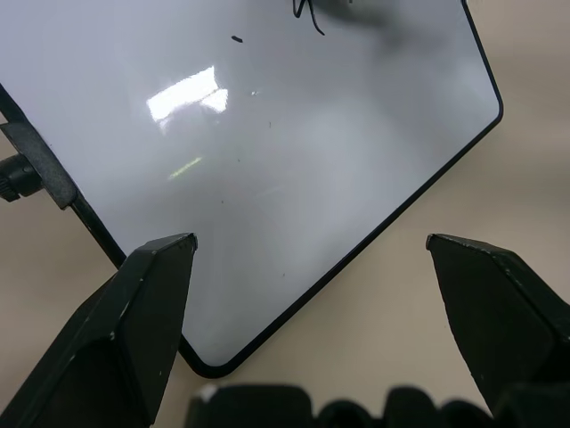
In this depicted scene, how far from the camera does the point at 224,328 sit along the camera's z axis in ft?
0.499

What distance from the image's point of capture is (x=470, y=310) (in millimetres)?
82

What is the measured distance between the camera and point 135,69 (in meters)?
0.136

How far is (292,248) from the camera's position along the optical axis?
0.172 m

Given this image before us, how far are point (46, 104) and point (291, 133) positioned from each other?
101 millimetres

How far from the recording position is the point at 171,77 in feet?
0.470

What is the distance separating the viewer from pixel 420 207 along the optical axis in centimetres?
22.9

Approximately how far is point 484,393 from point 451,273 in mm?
29

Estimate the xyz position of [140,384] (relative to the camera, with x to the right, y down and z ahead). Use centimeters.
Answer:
(-2.7, 3.1, 6.4)

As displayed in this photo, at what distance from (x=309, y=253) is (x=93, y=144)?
0.348ft

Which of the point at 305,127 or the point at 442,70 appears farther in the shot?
the point at 442,70

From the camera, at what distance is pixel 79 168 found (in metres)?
0.127

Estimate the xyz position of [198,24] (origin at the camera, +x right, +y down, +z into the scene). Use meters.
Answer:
(-0.037, -0.082, 0.150)

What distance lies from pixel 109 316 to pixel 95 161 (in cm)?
8.7

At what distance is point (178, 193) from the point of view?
0.144 meters

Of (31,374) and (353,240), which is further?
(353,240)

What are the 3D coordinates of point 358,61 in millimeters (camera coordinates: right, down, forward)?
(42, -87, 196)

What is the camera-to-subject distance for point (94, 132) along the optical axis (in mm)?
129

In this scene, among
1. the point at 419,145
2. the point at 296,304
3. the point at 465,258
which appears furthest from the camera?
the point at 419,145

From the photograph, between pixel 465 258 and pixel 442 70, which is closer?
pixel 465 258

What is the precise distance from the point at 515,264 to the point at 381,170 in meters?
0.137

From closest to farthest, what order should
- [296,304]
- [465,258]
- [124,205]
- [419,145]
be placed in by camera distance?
1. [465,258]
2. [124,205]
3. [296,304]
4. [419,145]
